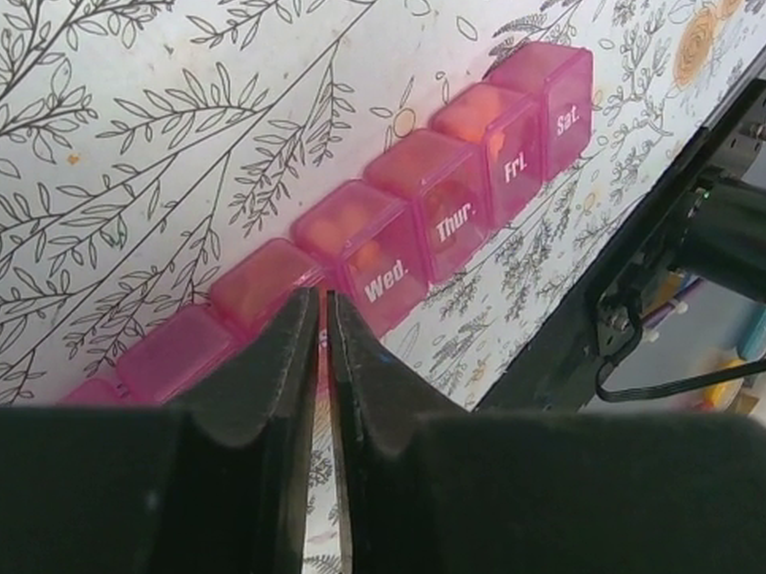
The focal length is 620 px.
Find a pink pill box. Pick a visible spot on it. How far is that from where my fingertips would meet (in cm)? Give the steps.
Where the fingertips would meet: pixel (319, 304), depth ≈ 14.9 cm
Pink pill box: pixel (430, 168), depth ≈ 17.3 cm
Forward = object depth - fingertip depth = 17.3 - 14.9 = 2.4 cm
Right of the fingertips ≈ 3.1 cm
Down from the fingertips ≈ -3.5 cm
Distance = sqrt(forward^2 + right^2 + down^2) = sqrt(2.4^2 + 3.1^2 + (-3.5)^2) = 5.3 cm
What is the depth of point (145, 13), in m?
0.122
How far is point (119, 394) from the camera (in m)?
0.147
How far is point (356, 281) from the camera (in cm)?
16.4
